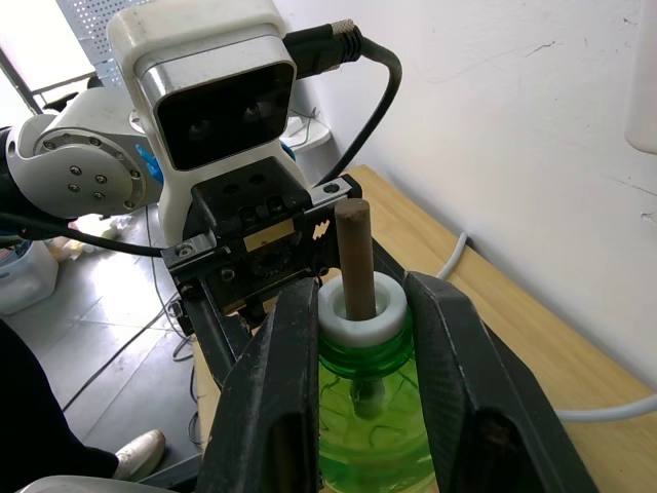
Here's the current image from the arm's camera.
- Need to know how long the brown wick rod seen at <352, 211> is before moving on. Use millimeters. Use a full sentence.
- The object referred to as the brown wick rod seen at <352, 211> is roughly 27mm long.
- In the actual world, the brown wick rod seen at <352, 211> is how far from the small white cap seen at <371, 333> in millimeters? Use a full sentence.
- The distance separating the brown wick rod seen at <352, 211> and the small white cap seen at <371, 333> is roughly 27mm.
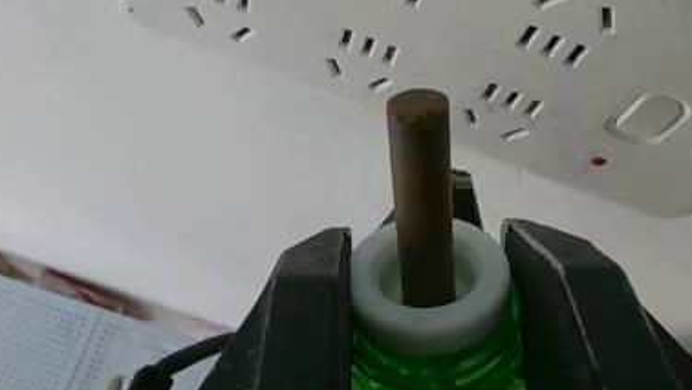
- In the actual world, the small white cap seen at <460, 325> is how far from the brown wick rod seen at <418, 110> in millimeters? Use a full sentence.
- The distance separating the small white cap seen at <460, 325> and the brown wick rod seen at <418, 110> is roughly 26mm.
